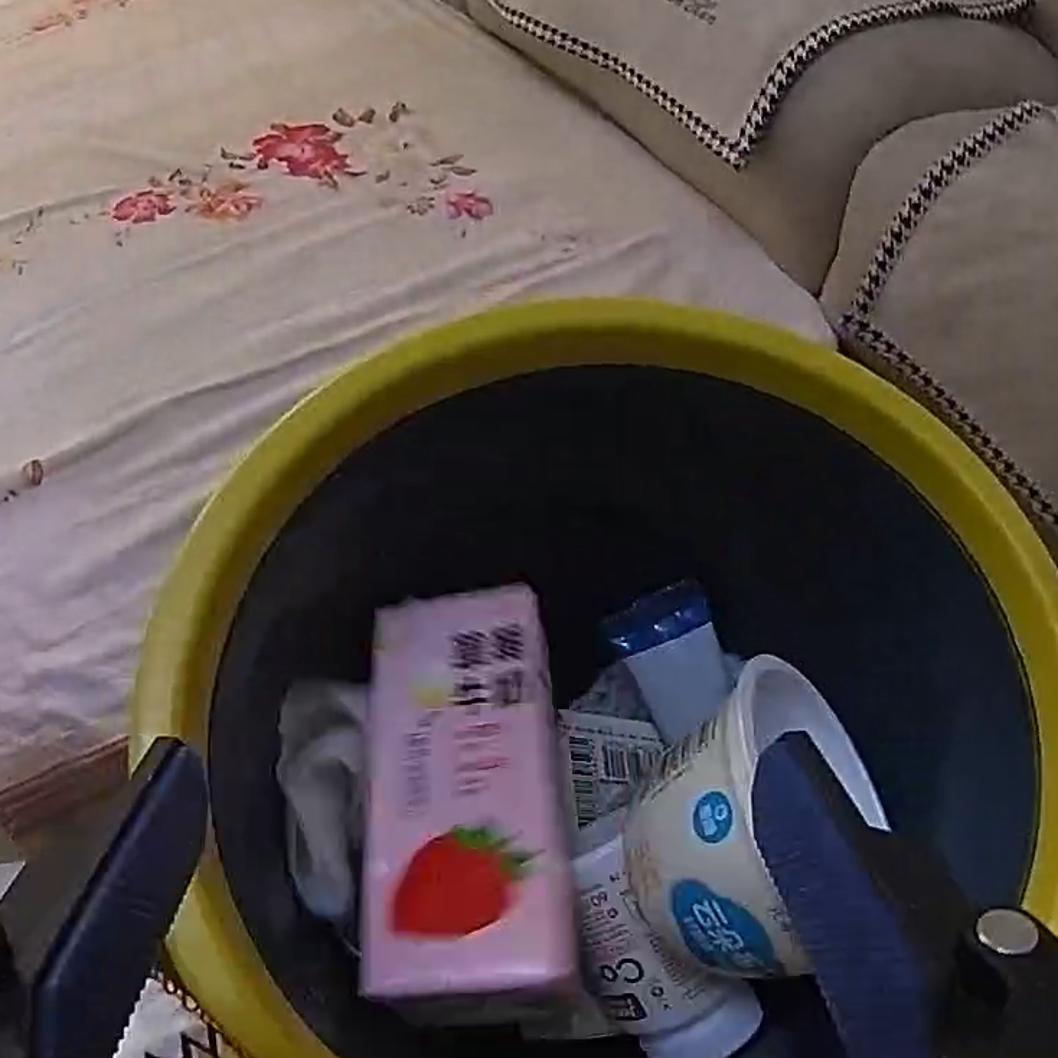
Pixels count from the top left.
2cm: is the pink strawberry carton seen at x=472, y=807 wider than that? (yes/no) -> Yes
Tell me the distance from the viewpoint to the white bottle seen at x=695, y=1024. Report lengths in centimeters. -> It's 22.9cm away.
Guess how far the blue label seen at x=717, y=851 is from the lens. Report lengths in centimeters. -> Estimated at 19.6cm.
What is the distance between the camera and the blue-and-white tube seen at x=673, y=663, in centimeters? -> 32.2cm.
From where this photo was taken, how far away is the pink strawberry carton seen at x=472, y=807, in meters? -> The pink strawberry carton seen at x=472, y=807 sits about 0.221m away.
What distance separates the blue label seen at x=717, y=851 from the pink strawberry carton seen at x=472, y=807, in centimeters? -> 6.3cm
